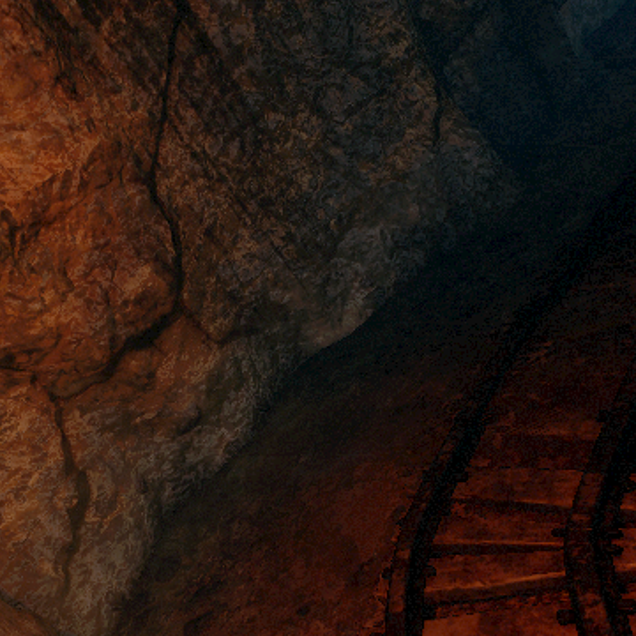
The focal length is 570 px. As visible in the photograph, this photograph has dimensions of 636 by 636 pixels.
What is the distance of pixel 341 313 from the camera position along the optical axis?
523 cm

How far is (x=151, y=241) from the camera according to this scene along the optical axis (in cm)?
393

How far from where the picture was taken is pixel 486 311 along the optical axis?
416 cm

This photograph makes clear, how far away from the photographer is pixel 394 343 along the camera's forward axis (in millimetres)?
4577

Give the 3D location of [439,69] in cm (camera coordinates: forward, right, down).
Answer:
(619, 110, -232)

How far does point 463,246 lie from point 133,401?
3.12 metres

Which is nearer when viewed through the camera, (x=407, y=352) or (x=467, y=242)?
(x=407, y=352)

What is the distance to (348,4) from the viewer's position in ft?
16.8

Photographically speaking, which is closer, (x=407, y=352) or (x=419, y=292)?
(x=407, y=352)

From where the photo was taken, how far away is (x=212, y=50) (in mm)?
4424

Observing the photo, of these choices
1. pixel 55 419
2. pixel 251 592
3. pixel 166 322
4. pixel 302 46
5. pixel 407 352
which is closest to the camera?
pixel 251 592

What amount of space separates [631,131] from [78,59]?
4.35m

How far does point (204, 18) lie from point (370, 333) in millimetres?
2692

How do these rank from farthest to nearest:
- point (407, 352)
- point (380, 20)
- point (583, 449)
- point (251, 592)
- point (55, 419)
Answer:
1. point (380, 20)
2. point (407, 352)
3. point (55, 419)
4. point (251, 592)
5. point (583, 449)

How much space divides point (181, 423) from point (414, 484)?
204 centimetres

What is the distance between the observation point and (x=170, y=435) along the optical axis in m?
4.29

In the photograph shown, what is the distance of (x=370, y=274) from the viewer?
5.30m

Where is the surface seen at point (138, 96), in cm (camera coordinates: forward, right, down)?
(406, -127, -151)

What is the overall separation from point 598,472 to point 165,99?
3605 millimetres

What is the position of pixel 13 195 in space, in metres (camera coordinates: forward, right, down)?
(3.26, -1.81, -0.72)

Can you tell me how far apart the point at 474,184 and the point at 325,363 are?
197 cm

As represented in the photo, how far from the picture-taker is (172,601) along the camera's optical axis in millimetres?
3437

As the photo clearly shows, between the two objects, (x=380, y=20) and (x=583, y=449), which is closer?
(x=583, y=449)
